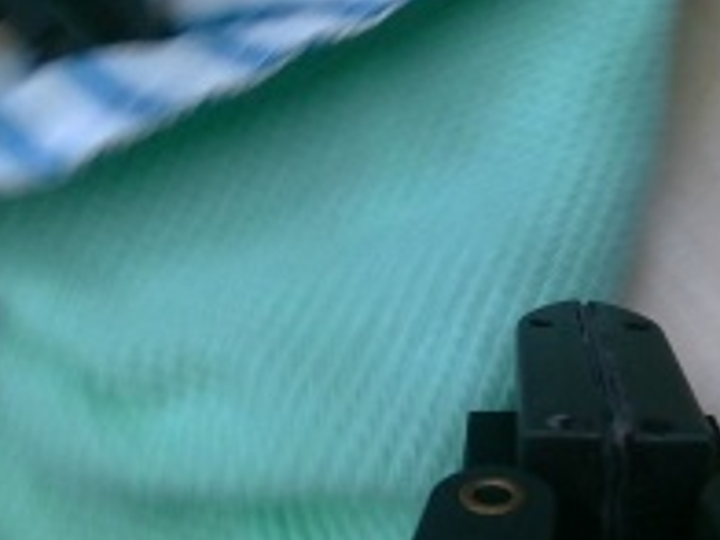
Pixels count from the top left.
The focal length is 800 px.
- Let me know the depth of the surface at <295, 178>. In cm, please. Just the number.
= 12.7
- For this image, determine the depth of the surface at <534, 67>. In cm, please. Just the number.
= 12.8
- Which is nearer to the camera, would you say: the surface at <622, 1> or the surface at <538, 530>?
= surface at <538, 530>
- Guess how far the surface at <405, 200> is from the lens. In cm, please. Just the number.
= 12.2
- Determine whether the surface at <321, 508> is located at a distance greater than 12 cm from the camera. Write 1 for yes and 0 for no.
= 0
- What is the depth value of the surface at <615, 464> in cm? Just the number.
= 7.0
